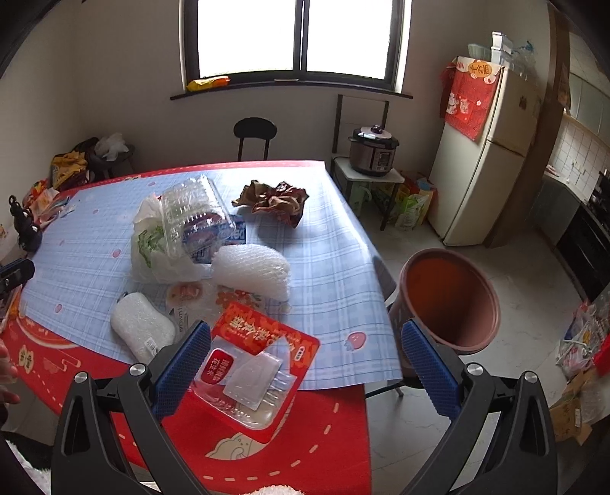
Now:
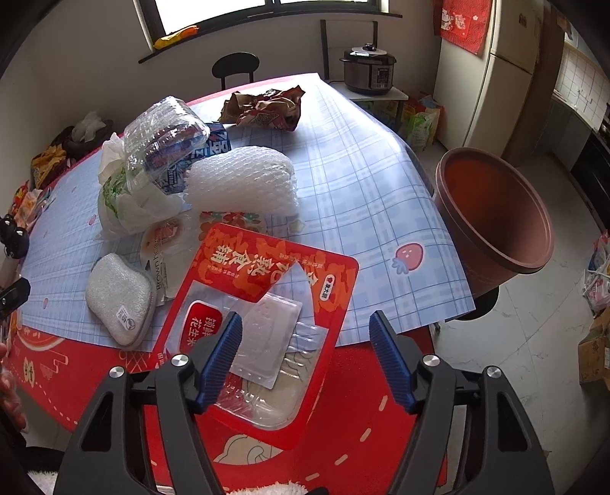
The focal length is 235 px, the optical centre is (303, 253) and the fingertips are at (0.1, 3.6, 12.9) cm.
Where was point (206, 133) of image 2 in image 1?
[231, 226]
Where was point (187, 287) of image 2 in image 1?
[214, 339]
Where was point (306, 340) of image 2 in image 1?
[282, 383]
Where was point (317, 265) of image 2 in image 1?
[295, 340]
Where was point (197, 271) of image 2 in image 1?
[219, 330]
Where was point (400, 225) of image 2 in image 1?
[355, 319]
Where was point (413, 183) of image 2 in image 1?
[370, 290]
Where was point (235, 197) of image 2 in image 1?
[247, 282]
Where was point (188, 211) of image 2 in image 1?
[208, 279]
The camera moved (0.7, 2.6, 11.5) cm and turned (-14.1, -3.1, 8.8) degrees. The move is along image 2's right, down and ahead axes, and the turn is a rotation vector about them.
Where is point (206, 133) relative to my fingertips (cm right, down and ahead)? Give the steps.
In image 1: (231, 226)
Lens distortion: too large to triangulate
Depth ~ 21.6 cm
Right of the camera ~ -10.6 cm
Down from the camera ~ -13.1 cm
Offset = (right, down, depth) - fingertips = (-10.6, -13.1, 21.6) - (0.1, 3.6, 12.9) = (-10.7, -16.7, 8.7) cm
Between the fingers? no
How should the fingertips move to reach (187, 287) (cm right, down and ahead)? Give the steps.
In image 1: (214, 339)
Lens distortion: noticeable, but triangulation still works here
With the camera's turn undone = (214, 339) rotated by (14.1, 3.1, -8.8) degrees = (242, 287)
Parallax in x = 242 - 187 = 55 px
Pixels from centre = 242 - 303 = -61 px
Depth = (focal length * move right - pixels from centre * move ahead) / parallax = (235 * 0.7 - (-61) * 11.5) / 55 = (164.5 - (-701.5)) / 55 = 866 / 55 = 15.7 cm
Right of the camera ~ -8.5 cm
Down from the camera ~ 2.5 cm
Offset = (right, down, depth) - fingertips = (-8.5, 2.5, 15.7) - (0.1, 3.6, 12.9) = (-8.6, -1.1, 2.8) cm
Between the fingers? no
